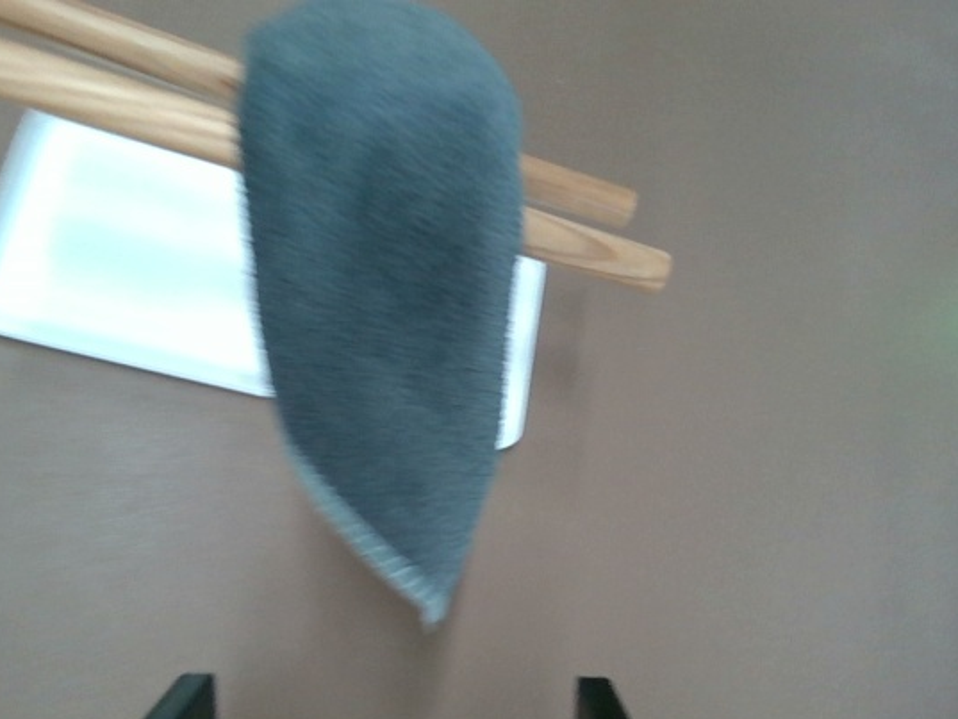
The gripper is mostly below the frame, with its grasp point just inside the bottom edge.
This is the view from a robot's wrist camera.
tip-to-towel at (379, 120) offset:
left: 0in, then up: 5in, then forward: 1in
